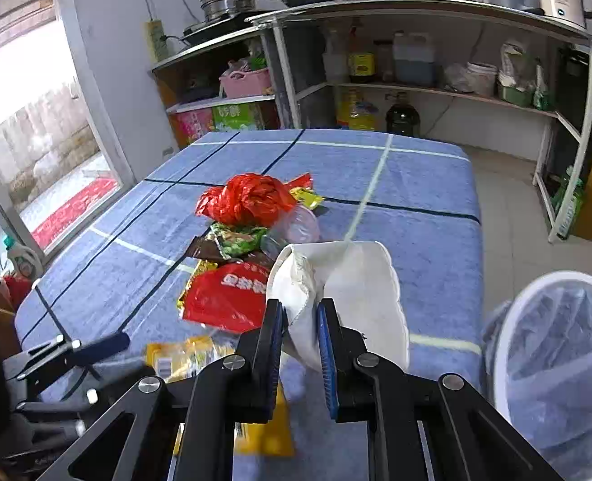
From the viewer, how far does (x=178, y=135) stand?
1294mm

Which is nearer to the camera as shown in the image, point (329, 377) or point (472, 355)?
point (329, 377)

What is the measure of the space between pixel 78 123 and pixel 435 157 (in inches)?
159.32

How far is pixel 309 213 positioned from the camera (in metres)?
0.251

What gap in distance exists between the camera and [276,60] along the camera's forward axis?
794 millimetres

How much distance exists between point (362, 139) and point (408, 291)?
31.6 cm

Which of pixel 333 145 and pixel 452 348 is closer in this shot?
pixel 452 348

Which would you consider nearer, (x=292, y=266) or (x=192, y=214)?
(x=292, y=266)

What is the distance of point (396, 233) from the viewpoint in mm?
272

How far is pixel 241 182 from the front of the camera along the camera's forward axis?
10.06 inches

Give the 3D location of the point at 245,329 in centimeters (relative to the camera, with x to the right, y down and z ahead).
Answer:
(-3.5, 6.1, 18.3)

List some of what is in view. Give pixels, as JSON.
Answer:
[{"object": "white wall", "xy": [118, 26]}, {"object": "large window", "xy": [23, 125]}]

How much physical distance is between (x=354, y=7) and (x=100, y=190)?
200.7cm

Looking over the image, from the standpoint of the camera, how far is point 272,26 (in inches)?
27.86

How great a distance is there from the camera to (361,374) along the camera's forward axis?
0.072m

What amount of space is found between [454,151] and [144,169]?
4.375 ft

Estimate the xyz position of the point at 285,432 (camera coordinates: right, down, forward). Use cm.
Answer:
(-0.7, 12.6, 15.1)

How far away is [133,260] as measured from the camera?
314 mm
